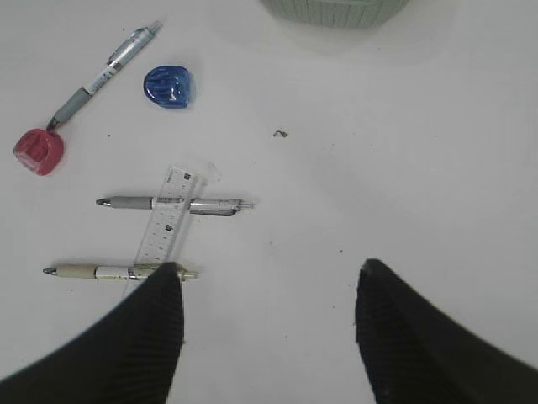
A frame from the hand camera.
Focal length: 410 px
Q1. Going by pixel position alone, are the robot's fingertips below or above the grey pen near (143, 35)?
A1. In the frame, the robot's fingertips are below the grey pen near (143, 35).

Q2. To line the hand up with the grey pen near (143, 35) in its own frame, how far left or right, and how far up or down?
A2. To line the gripper up with the grey pen near (143, 35) in its own frame, it should move 11.1 centimetres left and 4.0 centimetres up.

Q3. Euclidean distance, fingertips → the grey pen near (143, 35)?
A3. The gap from the gripper tips to the grey pen near (143, 35) is around 34.2 centimetres.

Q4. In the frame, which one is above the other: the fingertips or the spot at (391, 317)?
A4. In the frame, the fingertips are above the spot at (391, 317).

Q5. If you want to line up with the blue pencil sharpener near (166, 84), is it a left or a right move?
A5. Relative to the end effector, the blue pencil sharpener near (166, 84) falls on the left.

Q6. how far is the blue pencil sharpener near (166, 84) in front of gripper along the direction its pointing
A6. Counting only the direction the gripper points, the blue pencil sharpener near (166, 84) is ahead of the jaw tips by 28.8 centimetres.

